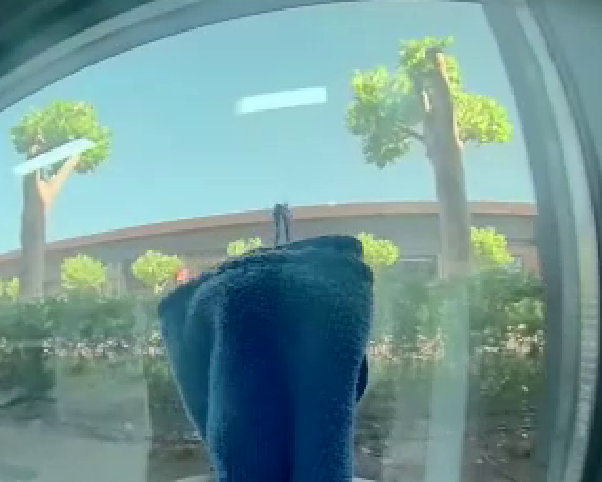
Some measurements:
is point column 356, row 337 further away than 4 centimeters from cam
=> yes
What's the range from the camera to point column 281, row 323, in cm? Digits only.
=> 7.9
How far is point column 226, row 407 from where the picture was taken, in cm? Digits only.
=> 7.0
